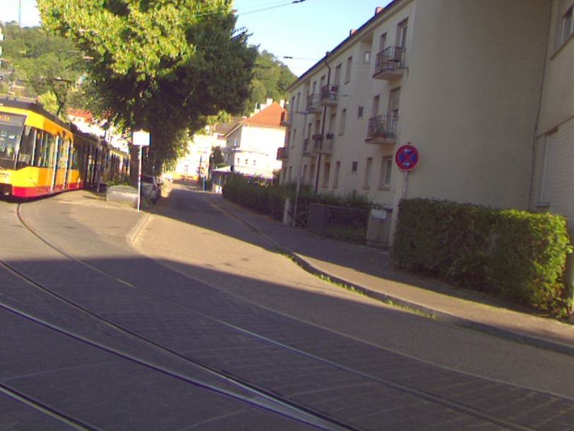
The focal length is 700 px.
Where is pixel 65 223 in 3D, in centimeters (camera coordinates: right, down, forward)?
(-556, 22, 1696)

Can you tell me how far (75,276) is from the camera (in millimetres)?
9102

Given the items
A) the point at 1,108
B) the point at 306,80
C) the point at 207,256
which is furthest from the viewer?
the point at 306,80

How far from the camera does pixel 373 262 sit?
60.8 ft

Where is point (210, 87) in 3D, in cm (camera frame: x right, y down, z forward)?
(-326, -521, 2939)

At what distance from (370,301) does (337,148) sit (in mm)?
30178

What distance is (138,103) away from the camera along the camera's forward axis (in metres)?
31.7

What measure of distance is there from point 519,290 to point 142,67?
59.1ft

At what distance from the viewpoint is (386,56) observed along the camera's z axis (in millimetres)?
33861

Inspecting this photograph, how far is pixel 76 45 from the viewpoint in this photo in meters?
32.0

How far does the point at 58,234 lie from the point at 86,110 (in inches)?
731

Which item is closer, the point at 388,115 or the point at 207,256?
the point at 207,256

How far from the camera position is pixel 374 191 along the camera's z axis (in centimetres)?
3377

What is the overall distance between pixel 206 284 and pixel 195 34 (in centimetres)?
2378

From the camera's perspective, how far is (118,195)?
29.6 m

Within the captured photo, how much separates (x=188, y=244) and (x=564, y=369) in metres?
10.1

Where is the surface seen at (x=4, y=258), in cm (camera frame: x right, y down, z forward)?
(-421, 64, 993)

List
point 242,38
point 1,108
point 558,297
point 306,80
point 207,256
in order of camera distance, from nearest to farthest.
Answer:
point 558,297
point 207,256
point 1,108
point 242,38
point 306,80

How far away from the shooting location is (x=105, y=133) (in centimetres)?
3734

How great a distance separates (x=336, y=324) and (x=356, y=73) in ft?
103

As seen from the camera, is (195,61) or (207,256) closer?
(207,256)

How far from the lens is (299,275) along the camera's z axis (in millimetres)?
14450
